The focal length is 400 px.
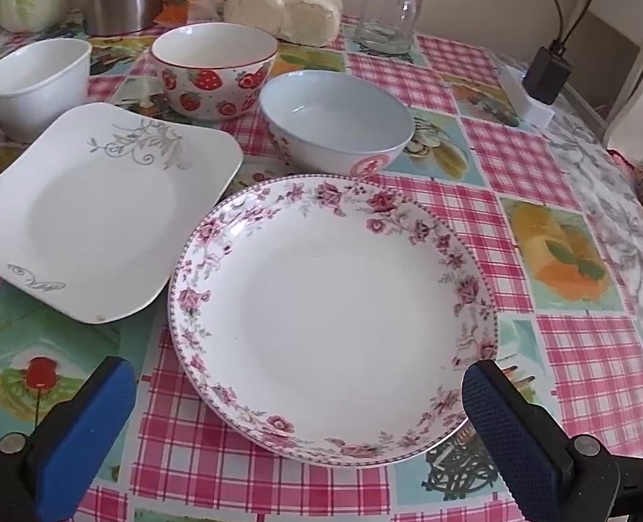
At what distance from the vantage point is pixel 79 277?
0.651 feet

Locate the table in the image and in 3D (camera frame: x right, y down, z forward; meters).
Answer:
(307,484), at (-0.005, 0.106, 0.165)

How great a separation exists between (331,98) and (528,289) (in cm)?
21.7

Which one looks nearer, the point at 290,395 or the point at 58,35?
the point at 290,395

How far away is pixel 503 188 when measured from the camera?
0.34m

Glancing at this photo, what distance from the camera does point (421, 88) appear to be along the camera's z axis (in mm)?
421

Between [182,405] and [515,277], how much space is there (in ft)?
0.79

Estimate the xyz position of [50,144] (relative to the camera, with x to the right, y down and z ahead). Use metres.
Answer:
(-0.209, -0.089, 0.242)

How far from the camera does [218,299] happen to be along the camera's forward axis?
8.23 inches

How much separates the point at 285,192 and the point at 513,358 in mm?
183

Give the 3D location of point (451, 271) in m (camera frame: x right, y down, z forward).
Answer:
(0.082, 0.007, 0.240)

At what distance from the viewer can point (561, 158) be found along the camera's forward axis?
1.322 ft

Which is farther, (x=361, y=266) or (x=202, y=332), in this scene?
(x=361, y=266)

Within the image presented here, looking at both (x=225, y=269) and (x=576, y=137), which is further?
(x=576, y=137)

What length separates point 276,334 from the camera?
0.21 m

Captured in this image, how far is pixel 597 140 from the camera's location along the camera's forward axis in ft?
1.56

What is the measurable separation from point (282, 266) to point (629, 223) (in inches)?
16.03

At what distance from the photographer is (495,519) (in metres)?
0.16
